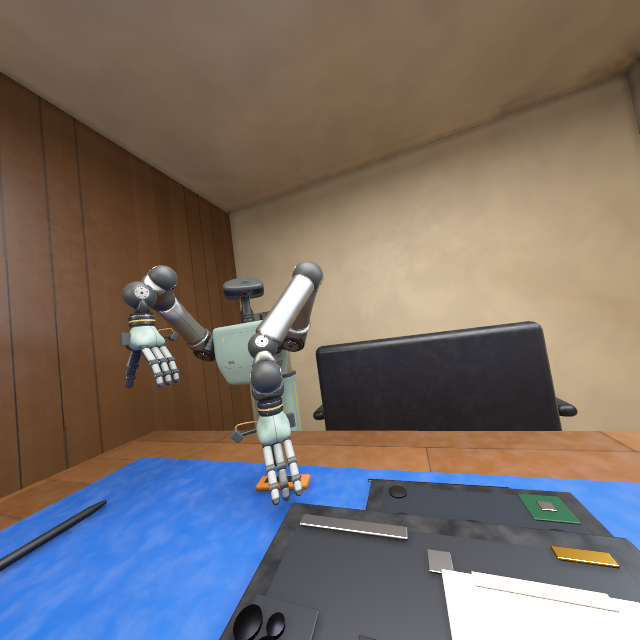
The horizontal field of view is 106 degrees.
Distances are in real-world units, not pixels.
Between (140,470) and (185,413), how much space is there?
102.1 centimetres

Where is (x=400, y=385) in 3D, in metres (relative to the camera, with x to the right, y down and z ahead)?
(0.363, 0.295, 1.079)

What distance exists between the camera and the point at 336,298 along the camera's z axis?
2131mm

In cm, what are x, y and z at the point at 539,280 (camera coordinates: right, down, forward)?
(151.9, -27.3, 165.8)

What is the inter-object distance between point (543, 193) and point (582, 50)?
2.351 ft

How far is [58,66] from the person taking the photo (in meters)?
1.098

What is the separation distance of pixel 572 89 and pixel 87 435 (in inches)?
139.75

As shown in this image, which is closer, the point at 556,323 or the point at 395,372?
the point at 395,372

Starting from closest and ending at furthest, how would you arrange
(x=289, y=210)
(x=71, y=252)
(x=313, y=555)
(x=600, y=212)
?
(x=313, y=555) → (x=71, y=252) → (x=600, y=212) → (x=289, y=210)

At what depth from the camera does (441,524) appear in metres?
0.380

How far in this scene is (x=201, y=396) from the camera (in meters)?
1.853

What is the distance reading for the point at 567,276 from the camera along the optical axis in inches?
63.33

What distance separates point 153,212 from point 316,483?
6.547 feet

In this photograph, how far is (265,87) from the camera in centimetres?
131.4

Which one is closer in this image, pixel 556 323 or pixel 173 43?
pixel 173 43

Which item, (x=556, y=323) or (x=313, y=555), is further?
(x=556, y=323)

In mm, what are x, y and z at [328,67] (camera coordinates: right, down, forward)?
(45, -1326, 1258)

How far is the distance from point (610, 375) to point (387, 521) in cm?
208.3

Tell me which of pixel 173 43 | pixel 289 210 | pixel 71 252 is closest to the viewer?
pixel 173 43

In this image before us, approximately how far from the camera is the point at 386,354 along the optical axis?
3.609ft

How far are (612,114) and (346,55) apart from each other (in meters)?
1.778

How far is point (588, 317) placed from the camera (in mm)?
1572

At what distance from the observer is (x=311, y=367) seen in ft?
7.230
